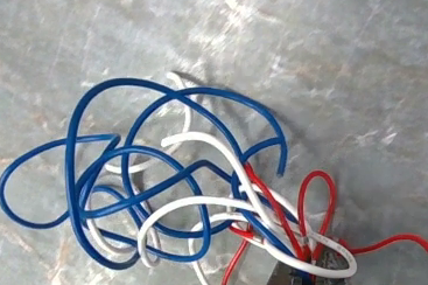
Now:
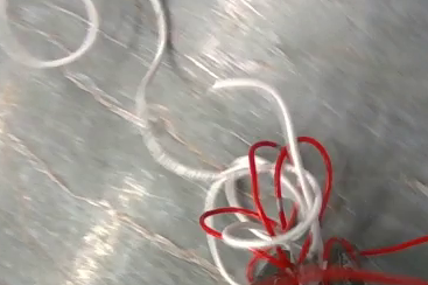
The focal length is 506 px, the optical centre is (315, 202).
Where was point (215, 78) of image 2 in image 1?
hidden
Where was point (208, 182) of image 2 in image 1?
out of view
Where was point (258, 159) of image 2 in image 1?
moved
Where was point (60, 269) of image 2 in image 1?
out of view
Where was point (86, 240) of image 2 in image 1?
out of view
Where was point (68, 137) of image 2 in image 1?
out of view
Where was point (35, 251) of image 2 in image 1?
out of view
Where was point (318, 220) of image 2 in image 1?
out of view
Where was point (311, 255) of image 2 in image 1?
out of view
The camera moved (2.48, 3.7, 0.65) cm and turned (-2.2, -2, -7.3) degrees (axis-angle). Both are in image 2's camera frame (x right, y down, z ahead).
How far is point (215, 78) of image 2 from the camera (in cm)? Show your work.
Same point in image 1: hidden, so can't triangulate
Depth ≈ 14.7 cm
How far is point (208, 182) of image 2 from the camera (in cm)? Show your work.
Same point in image 1: out of view, so can't triangulate
Depth ≈ 16.0 cm
